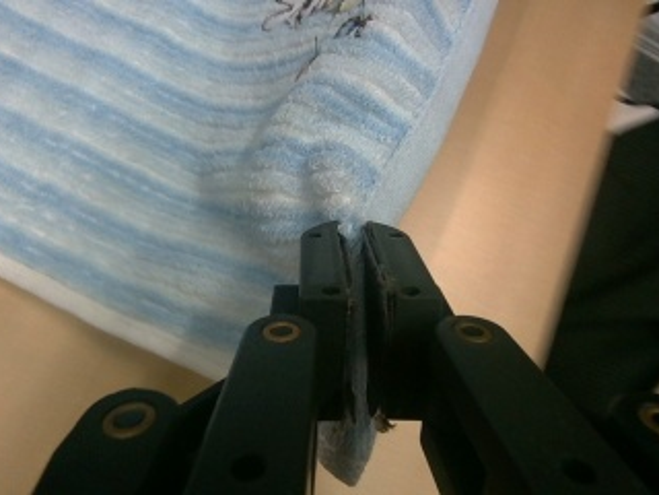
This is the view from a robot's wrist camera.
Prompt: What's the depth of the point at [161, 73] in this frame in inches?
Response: 6.9 inches.

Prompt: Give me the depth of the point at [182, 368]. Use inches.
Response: 6.0 inches.

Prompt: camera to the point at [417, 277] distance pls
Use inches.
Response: 3.4 inches.

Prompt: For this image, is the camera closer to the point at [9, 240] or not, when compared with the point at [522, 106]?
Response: Yep.

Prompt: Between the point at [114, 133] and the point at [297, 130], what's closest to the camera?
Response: The point at [297, 130].

